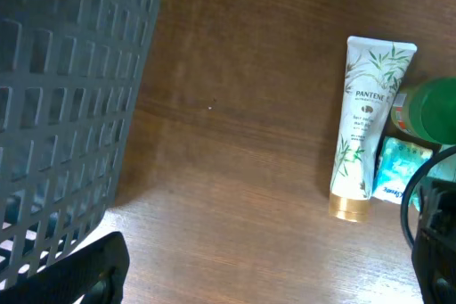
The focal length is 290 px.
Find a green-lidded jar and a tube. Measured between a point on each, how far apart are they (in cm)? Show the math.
Green-lidded jar: pixel (441, 108), depth ≈ 27.4 cm
Tube: pixel (379, 58), depth ≈ 32.6 cm
Offset in the image plane ≈ 7.4 cm
Depth offset = 32.6 − 27.4 = 5.2 cm
Total distance = √(offset in the image plane² + depth offset²) = √(7.4² + 5.2²) = 9.0 cm
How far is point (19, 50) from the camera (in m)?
0.159
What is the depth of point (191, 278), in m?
0.405
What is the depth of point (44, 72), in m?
0.184
